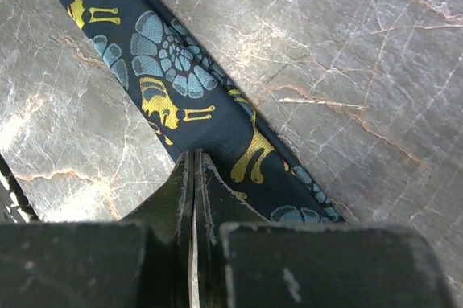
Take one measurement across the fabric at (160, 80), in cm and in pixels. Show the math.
Physical size ≈ 3.9 cm
Opposite edges: (134, 102), (201, 46)
Size in the image = √((201 - 134)² + (102 - 46)²) = 87 px
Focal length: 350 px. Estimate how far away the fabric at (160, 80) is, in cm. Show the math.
Depth = focal length · physical size / size in the image = 350 · 3.9 / 87 = 15.7 cm
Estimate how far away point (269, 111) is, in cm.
14.7
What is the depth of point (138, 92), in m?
0.156
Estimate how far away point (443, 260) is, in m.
0.126
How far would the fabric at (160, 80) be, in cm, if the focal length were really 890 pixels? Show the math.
Depth = focal length · physical size / size in the image = 890 · 3.9 / 87 = 39.9 cm
